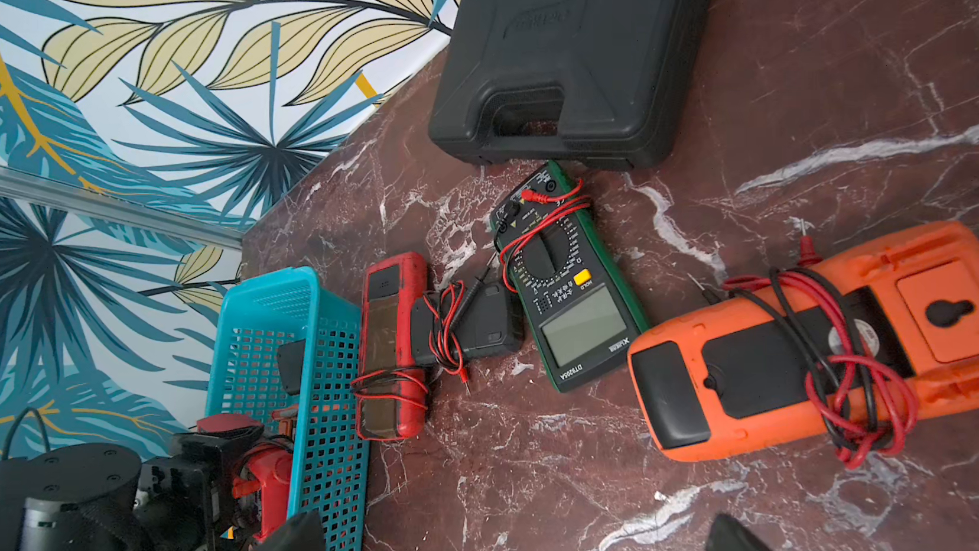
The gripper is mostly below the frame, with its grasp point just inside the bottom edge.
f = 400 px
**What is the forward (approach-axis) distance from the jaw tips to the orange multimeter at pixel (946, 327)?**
The approach depth from the fingertips to the orange multimeter at pixel (946, 327) is about 9.8 cm.

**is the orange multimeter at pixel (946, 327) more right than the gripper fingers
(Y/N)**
Y

